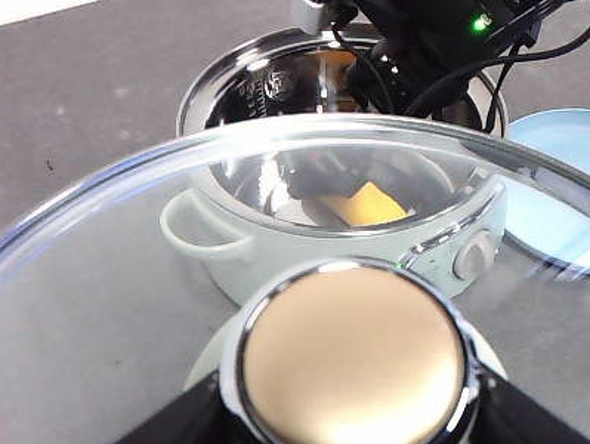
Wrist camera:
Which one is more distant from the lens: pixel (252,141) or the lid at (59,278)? the lid at (59,278)
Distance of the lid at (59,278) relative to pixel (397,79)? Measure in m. 0.267 m
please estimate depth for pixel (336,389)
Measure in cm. 9.8 cm
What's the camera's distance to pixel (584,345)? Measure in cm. 49.5 cm
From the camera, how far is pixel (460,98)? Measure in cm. 46.6 cm
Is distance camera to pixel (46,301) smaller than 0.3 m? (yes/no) no
